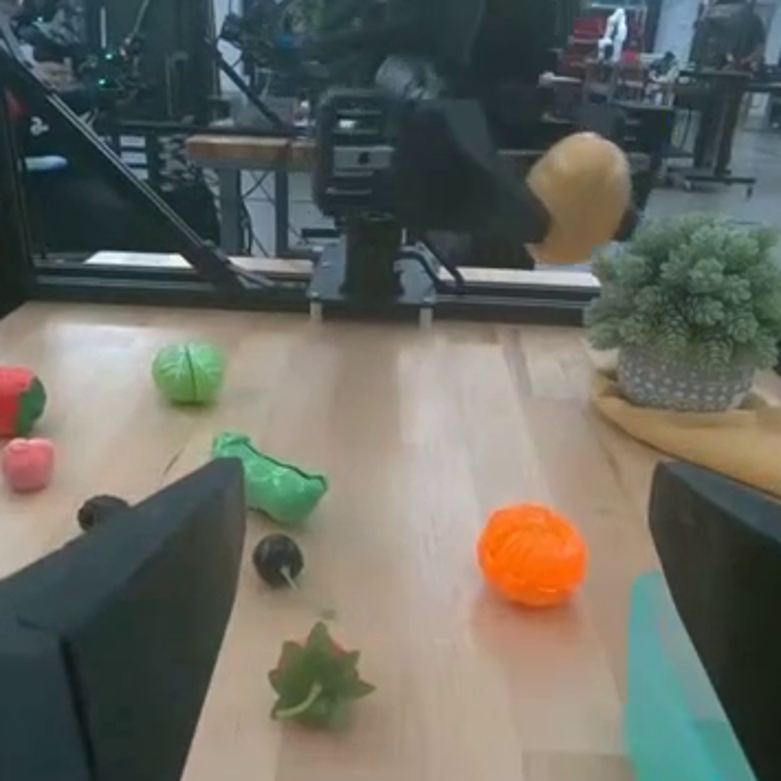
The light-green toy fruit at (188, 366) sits 51.1 centimeters from the camera.
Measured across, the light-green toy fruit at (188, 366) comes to 5.0 centimeters.
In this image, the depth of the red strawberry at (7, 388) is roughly 46.1 centimeters.
